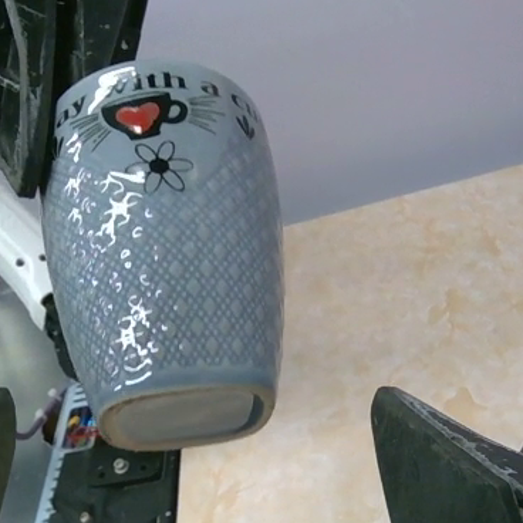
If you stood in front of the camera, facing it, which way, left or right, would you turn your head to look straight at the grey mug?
right
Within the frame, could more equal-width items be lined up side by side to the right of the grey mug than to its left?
yes
